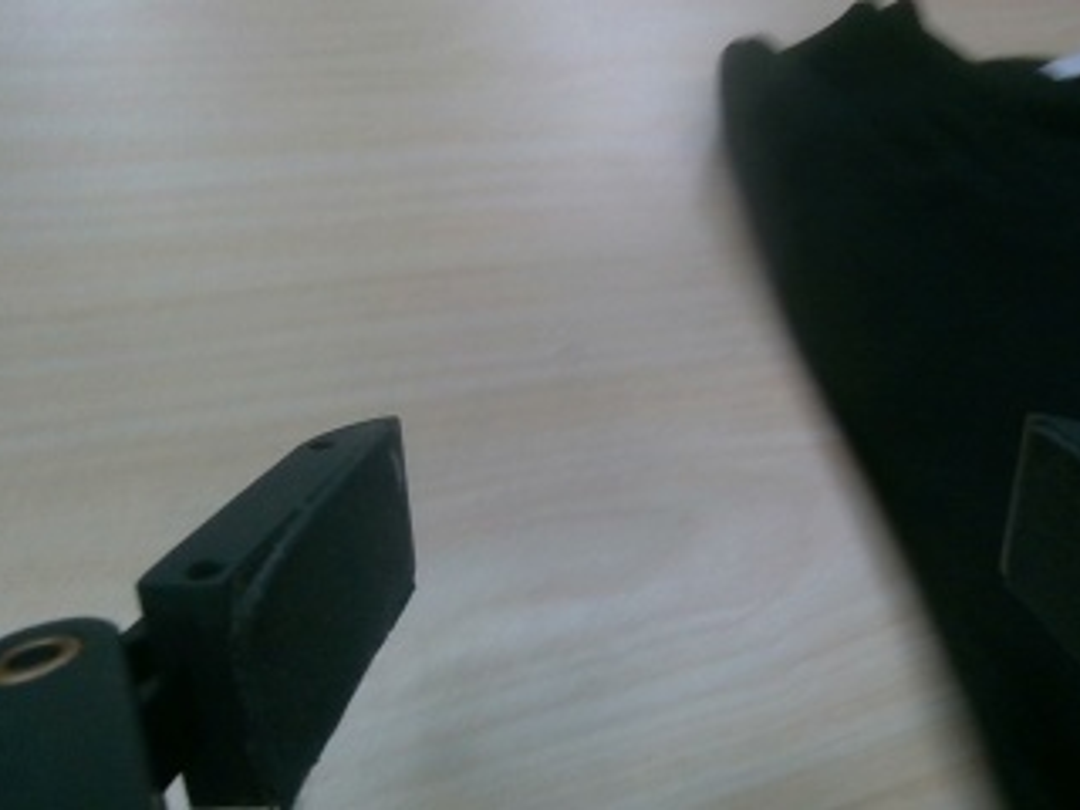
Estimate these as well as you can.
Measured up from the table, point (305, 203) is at 0.0 centimetres.
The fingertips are 5.2 centimetres off the table.
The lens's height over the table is 15.1 centimetres.
